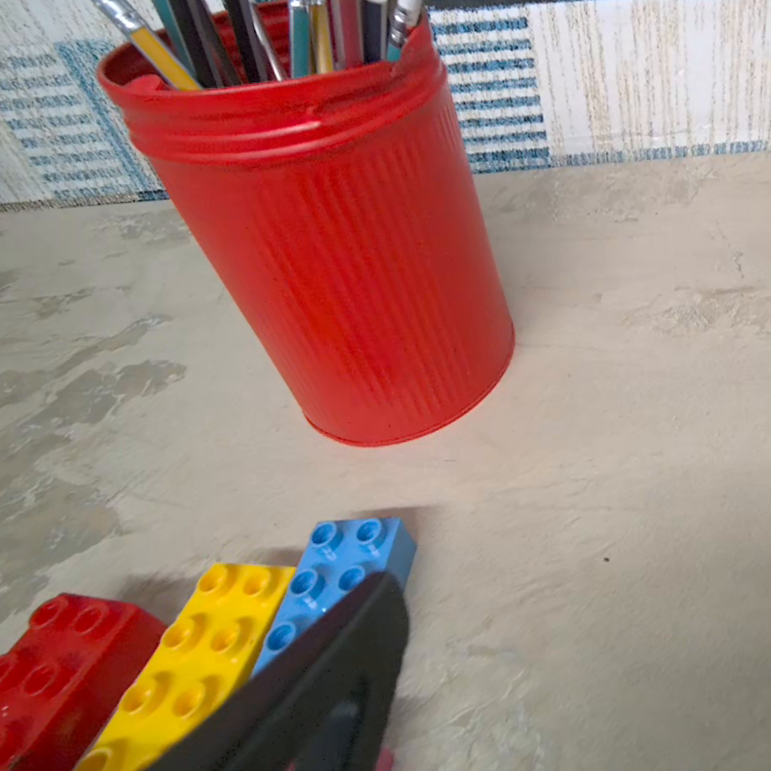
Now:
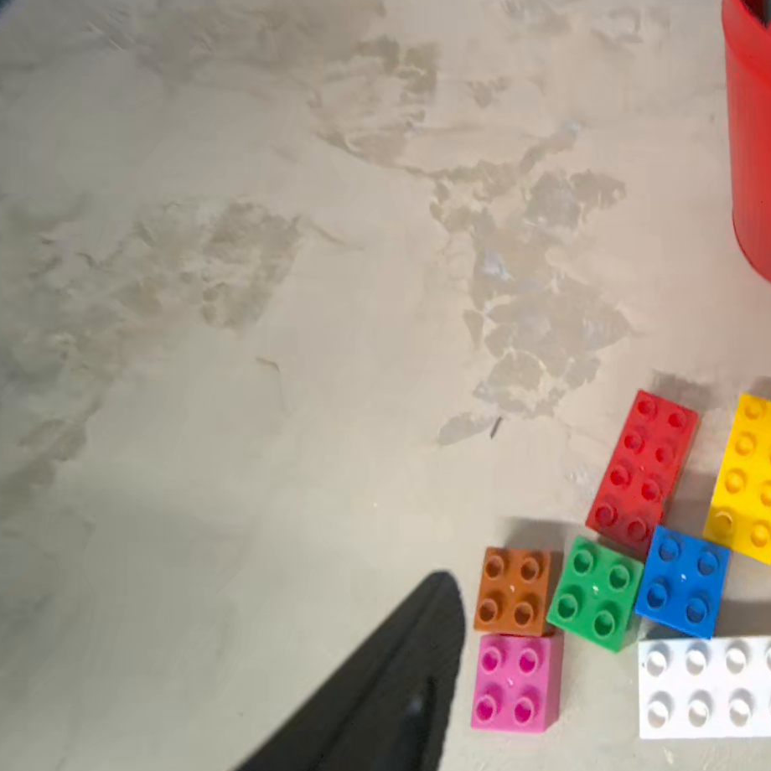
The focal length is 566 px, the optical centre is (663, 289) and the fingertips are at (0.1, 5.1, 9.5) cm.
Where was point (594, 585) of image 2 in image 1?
out of view
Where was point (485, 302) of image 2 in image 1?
out of view
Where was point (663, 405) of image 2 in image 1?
[78, 604]
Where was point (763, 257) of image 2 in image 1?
[308, 405]
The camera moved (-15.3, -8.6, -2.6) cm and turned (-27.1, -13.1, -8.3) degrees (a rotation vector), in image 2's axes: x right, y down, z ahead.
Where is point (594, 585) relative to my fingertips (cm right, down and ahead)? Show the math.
In image 1: out of view, so can't triangulate
Estimated depth: about 23.6 cm
Right of the camera: about -2.9 cm
Down from the camera: about 11.5 cm
From the fingertips = (right, down, depth) - fingertips = (-2.9, 11.5, 23.6) - (0.1, 5.1, 9.5) = (-3.0, 6.4, 14.1) cm
Would closing now pinch that exact spot? no
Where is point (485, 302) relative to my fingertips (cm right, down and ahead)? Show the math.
In image 1: out of view, so can't triangulate
Estimated depth: about 33.7 cm
Right of the camera = (x - centre x) * depth / focal length = (485 - 663) * 33.7 / 566 = -10.6 cm
Down from the camera = (y - centre y) * depth / focal length = (302 - 289) * 33.7 / 566 = 0.8 cm
From the fingertips = (right, down, depth) - fingertips = (-10.6, 0.8, 33.7) - (0.1, 5.1, 9.5) = (-10.7, -4.3, 24.2) cm
Would closing now pinch that exact spot? no
